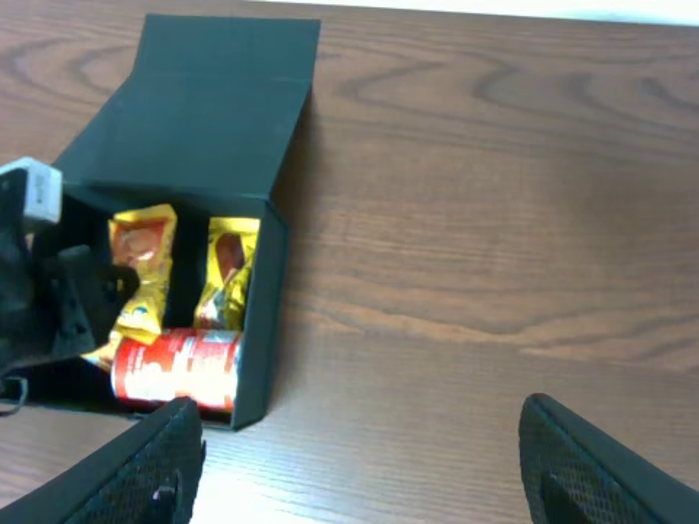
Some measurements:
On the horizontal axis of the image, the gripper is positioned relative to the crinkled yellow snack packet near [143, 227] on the right.
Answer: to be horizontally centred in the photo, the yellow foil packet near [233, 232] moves right.
